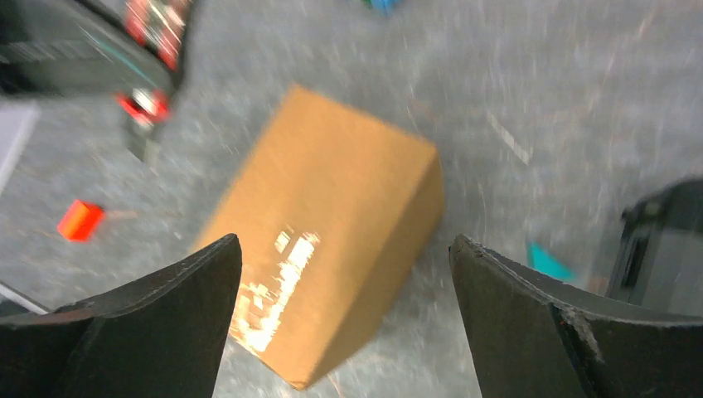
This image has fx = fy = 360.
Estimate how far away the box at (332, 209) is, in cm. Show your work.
True size: about 15.7 cm
Edge pixels: (247, 348), (386, 124)
Size in pixels = sqrt((386 - 247)^2 + (348 - 124)^2) = 264 px
Depth = focal length * true size / size in pixels = 360 * 15.7 / 264 = 21.4 cm
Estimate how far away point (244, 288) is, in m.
0.219
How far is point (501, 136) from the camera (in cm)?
39.0
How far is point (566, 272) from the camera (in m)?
0.323
